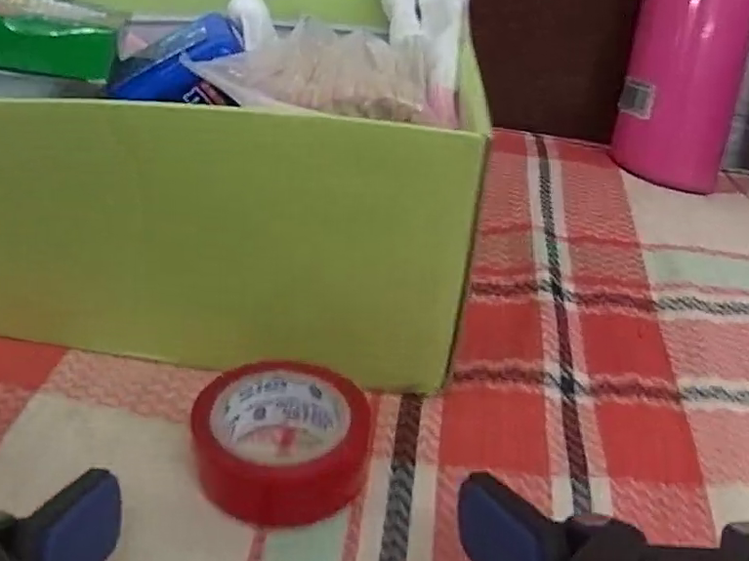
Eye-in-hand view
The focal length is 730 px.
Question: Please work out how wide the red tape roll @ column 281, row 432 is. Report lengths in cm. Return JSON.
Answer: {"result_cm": 4.3}

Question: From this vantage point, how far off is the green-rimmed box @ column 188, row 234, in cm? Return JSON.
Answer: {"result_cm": 19.8}

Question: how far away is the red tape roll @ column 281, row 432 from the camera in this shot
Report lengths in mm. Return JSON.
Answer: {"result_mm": 190}

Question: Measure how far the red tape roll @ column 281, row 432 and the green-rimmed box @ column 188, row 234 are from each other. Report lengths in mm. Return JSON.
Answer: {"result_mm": 59}

